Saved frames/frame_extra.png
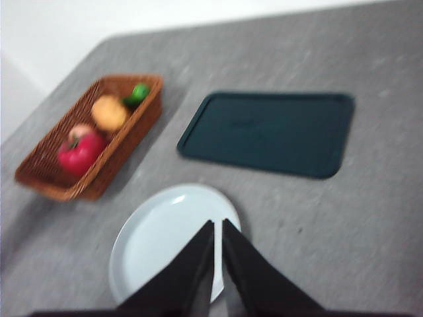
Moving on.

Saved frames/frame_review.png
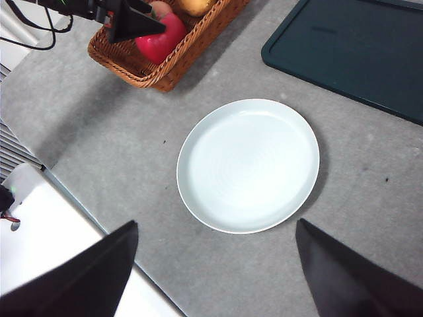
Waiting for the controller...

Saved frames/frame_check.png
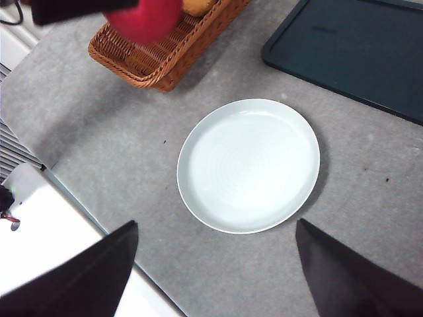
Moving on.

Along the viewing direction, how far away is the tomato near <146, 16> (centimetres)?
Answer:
25.4
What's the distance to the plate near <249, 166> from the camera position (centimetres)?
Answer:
38.9
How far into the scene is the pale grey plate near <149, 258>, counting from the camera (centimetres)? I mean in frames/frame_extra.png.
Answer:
40.8
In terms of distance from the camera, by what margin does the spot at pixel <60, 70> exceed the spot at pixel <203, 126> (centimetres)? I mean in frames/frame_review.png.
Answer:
20.8
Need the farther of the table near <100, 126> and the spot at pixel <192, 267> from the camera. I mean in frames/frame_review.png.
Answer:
table near <100, 126>
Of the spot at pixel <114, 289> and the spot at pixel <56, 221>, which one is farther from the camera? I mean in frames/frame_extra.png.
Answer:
spot at pixel <56, 221>
